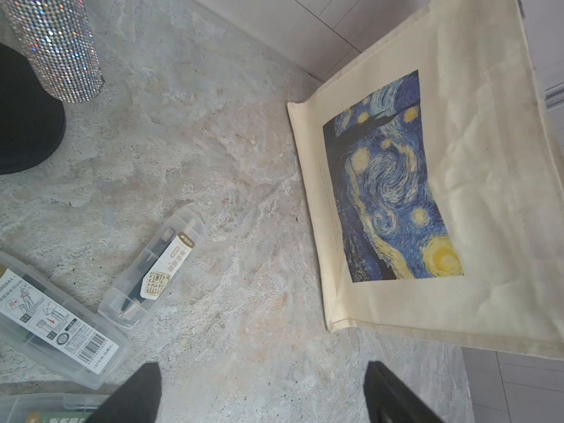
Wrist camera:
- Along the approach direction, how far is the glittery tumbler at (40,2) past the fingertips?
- 4 inches
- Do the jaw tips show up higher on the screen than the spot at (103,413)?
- yep
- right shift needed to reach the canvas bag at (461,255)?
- yep
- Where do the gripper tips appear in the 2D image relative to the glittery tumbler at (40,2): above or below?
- below
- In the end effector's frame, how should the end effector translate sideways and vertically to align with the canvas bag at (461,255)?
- right by 8 inches, then down by 2 inches
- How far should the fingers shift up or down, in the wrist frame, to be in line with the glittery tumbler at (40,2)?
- up by 5 inches
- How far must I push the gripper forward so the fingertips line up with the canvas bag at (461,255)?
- 6 inches
